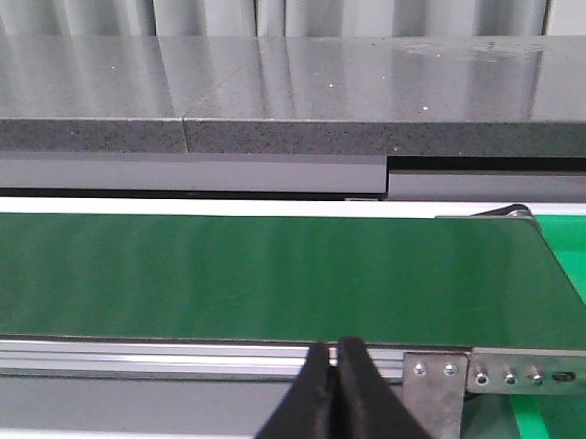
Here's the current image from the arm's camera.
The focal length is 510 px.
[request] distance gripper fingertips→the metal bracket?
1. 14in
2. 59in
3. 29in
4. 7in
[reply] 4. 7in
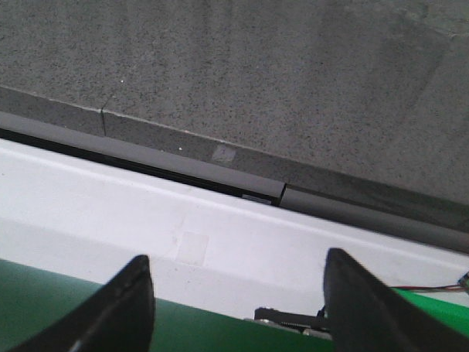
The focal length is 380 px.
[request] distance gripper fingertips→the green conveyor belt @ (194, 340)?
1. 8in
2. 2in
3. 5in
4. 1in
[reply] 1. 8in
